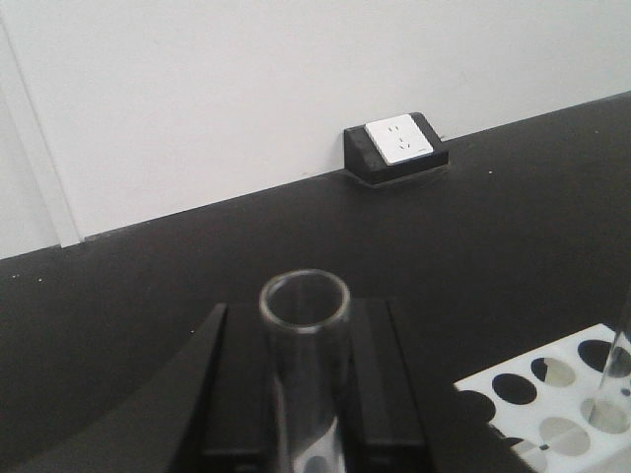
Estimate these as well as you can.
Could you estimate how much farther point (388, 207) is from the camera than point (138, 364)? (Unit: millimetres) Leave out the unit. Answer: 228
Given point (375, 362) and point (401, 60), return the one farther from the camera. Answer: point (401, 60)
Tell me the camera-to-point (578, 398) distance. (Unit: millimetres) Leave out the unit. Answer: 272
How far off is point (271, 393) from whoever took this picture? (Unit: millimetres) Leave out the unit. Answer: 90
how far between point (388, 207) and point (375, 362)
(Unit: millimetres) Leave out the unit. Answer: 600
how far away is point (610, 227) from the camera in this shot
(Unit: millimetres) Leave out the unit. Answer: 588
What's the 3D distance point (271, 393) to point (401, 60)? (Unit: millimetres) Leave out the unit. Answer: 768
